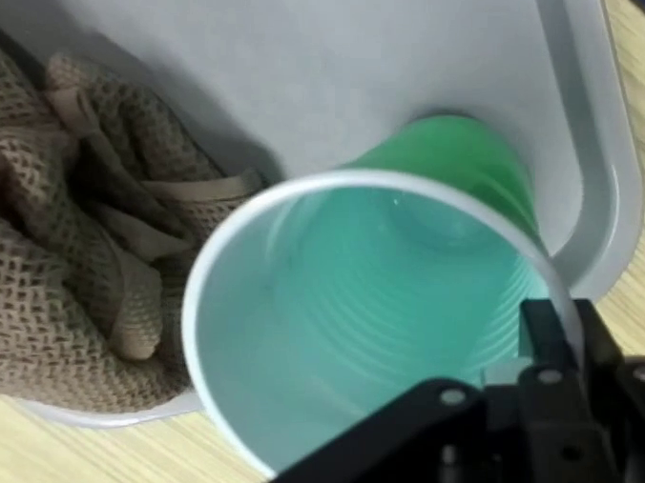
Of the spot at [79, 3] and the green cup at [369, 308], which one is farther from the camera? The spot at [79, 3].
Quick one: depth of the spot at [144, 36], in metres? Approximately 0.274 metres.
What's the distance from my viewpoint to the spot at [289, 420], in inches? Approximately 7.3 inches.
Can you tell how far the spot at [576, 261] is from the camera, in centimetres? Approximately 25.2 centimetres.
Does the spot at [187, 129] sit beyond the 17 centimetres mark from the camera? Yes.
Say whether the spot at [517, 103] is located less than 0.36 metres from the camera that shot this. Yes.
